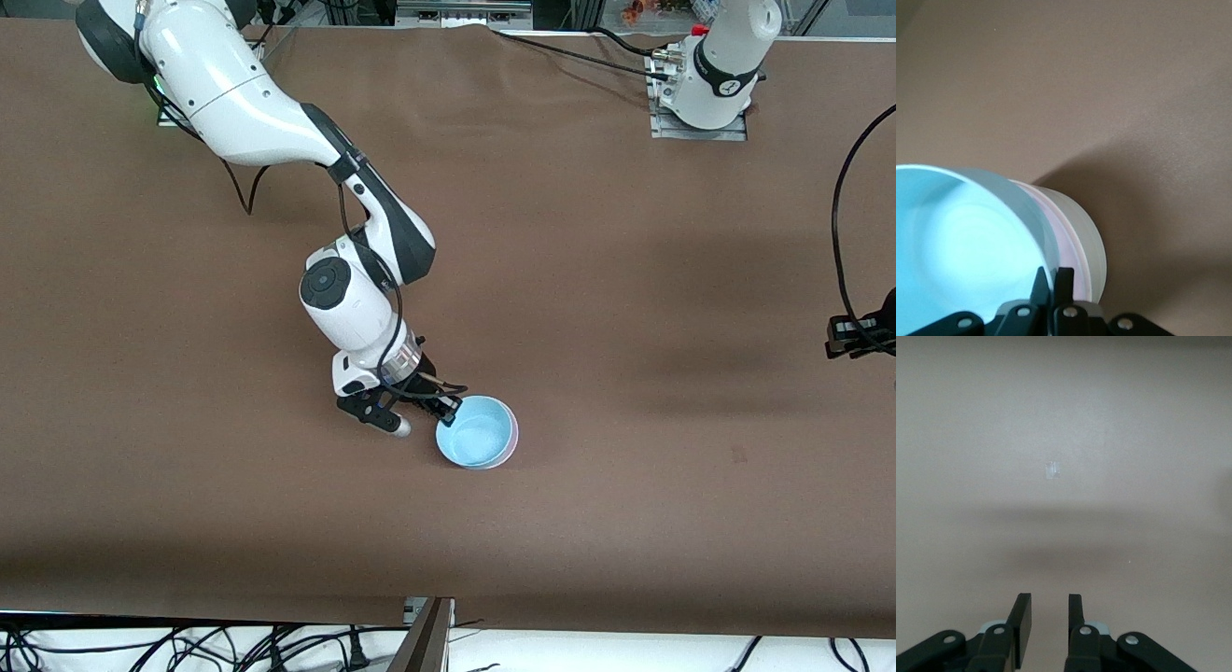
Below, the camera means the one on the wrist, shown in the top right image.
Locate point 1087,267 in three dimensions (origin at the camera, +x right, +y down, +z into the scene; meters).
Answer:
(0.012, 0.052, 0.175)

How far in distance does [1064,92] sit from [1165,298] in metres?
0.152

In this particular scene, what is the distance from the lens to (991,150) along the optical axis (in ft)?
0.908

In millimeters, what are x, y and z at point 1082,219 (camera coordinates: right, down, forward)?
(11, 32, 209)

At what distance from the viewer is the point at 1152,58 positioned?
205 mm

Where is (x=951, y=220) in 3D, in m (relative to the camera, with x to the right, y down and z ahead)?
(-0.060, 0.028, 0.181)

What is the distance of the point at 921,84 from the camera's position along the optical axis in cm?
32.3

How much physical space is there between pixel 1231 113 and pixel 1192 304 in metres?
0.113

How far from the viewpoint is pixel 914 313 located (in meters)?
0.183

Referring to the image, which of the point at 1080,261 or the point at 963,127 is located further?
the point at 963,127

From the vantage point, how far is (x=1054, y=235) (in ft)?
0.521

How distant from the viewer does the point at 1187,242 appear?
196 mm

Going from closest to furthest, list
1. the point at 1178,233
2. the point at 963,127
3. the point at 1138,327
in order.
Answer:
the point at 1138,327, the point at 1178,233, the point at 963,127

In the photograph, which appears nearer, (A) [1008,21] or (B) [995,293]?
(B) [995,293]

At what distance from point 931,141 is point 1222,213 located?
10.07 inches

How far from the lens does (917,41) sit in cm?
32.4

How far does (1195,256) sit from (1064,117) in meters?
0.125

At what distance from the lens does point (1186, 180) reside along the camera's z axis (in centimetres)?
19.5

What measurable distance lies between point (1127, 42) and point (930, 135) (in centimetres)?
20.3

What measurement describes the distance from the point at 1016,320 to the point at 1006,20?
0.228m

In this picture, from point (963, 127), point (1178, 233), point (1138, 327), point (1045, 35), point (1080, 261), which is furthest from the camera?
point (963, 127)

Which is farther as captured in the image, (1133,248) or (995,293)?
(1133,248)

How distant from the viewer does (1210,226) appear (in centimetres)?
18.8
